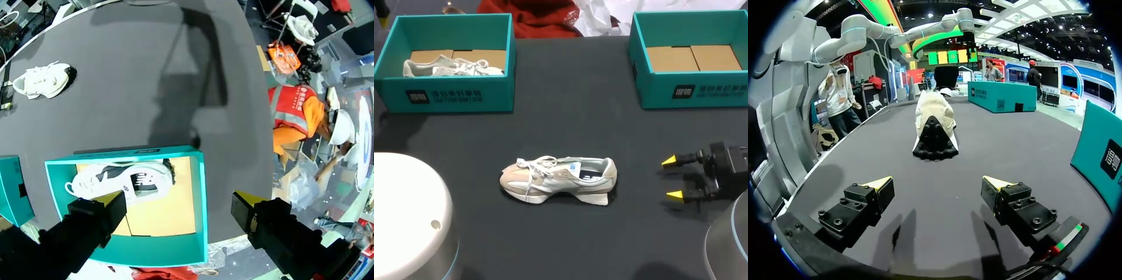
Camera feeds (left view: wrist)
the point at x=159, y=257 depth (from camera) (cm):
30
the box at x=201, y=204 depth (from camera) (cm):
29
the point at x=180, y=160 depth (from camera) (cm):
40
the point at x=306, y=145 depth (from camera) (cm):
101
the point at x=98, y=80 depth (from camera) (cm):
37
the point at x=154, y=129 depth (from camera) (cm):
39
